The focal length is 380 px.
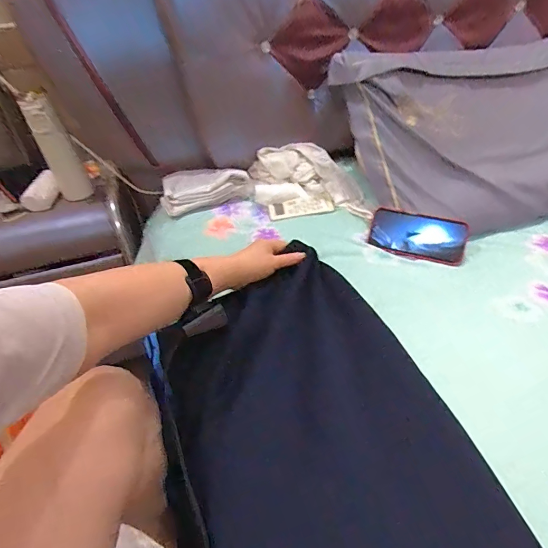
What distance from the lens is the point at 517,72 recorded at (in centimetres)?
82.8

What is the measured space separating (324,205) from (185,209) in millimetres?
297

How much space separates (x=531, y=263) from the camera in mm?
633

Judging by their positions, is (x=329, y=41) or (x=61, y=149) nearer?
(x=329, y=41)

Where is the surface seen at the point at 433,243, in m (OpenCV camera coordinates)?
(0.281, -0.053, 0.675)

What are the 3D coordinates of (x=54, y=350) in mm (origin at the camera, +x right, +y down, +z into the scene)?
(-183, 64, 321)

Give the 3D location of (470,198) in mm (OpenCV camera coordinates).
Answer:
(381, -146, 744)

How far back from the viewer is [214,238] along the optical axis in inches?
30.67

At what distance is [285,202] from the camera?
81.4 centimetres

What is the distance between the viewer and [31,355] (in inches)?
12.02

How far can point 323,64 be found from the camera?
0.85 metres

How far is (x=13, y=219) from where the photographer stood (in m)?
0.89

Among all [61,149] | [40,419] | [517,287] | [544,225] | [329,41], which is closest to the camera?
[40,419]

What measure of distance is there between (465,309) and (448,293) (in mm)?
38

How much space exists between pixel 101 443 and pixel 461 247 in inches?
24.16

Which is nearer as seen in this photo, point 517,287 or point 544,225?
point 517,287

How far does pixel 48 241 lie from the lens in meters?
0.92

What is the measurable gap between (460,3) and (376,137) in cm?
41.8

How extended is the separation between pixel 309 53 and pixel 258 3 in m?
0.14

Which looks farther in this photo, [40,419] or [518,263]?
[518,263]

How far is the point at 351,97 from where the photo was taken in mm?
761

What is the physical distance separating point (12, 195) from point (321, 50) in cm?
75.2

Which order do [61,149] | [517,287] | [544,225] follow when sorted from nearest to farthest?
[517,287] < [544,225] < [61,149]
